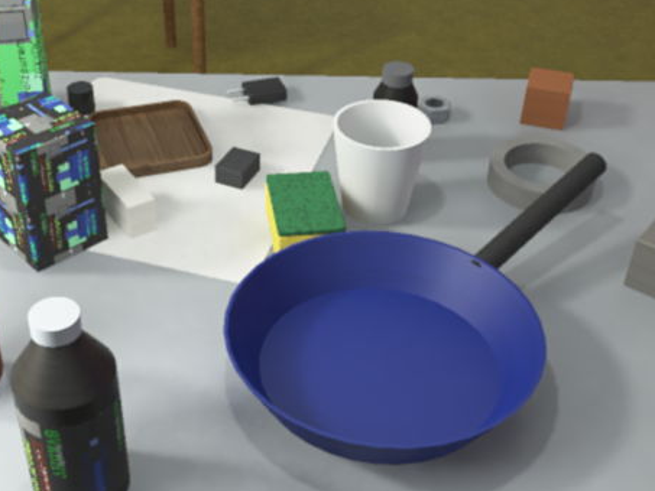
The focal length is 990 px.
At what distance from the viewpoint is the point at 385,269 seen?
2.765 ft

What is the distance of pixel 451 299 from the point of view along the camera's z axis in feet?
2.714

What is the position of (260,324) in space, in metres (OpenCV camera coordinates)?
(-0.053, 0.063, 0.787)

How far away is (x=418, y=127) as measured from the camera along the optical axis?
3.004 feet

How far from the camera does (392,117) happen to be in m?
0.932

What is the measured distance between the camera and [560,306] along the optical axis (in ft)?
2.767

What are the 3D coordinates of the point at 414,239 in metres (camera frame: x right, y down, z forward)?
(0.072, -0.005, 0.837)

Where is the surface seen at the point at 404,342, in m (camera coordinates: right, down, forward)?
(0.061, 0.078, 0.792)

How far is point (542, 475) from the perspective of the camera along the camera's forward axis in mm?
697

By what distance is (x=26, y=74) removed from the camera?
0.907 m

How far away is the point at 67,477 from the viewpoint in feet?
2.020

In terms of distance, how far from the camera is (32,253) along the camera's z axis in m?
0.834

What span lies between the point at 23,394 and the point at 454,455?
0.305 meters
